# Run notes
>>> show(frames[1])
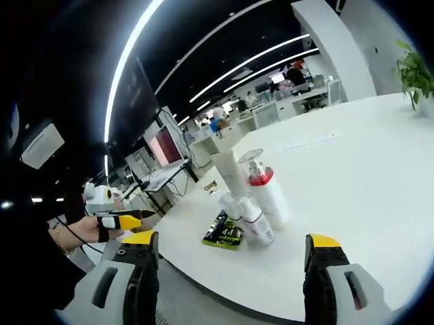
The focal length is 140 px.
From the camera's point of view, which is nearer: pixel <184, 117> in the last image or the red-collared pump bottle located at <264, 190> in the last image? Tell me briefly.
The red-collared pump bottle located at <264, 190> in the last image is nearer.

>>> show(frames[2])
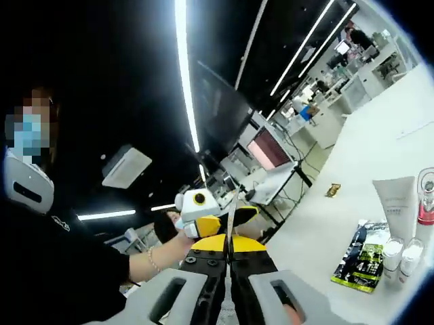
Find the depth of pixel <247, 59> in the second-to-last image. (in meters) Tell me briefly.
It's 3.79 m away.

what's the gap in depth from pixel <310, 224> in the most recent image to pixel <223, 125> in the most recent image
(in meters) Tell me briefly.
It's 0.41 m farther away.

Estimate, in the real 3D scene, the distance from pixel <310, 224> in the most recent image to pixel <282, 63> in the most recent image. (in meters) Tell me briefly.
Just about 5.12 m.

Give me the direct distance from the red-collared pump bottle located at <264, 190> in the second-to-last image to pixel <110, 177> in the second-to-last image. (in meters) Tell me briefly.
approx 5.98 m

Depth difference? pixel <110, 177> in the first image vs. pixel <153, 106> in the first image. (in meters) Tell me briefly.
It's 3.62 m deeper.

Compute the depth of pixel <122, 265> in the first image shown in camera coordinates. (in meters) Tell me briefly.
0.05 m or so.

